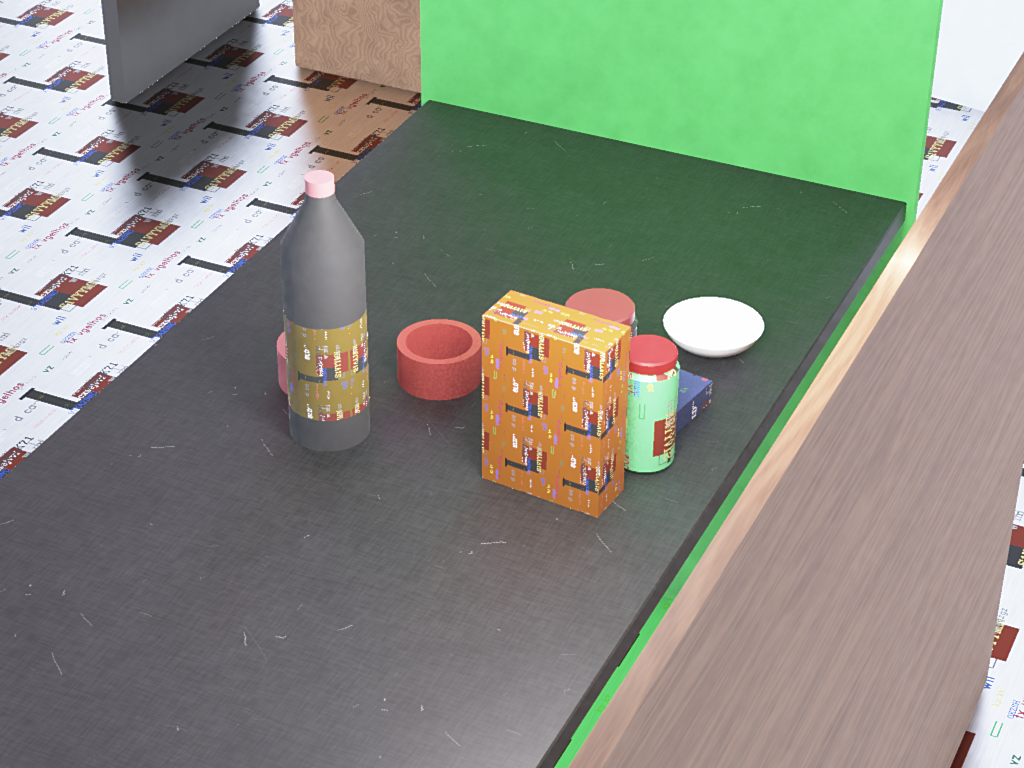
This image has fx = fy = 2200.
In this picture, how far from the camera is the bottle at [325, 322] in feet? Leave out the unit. 7.5
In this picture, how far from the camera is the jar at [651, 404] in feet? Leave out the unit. 7.5
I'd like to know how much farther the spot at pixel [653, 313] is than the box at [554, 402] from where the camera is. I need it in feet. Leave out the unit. 1.3
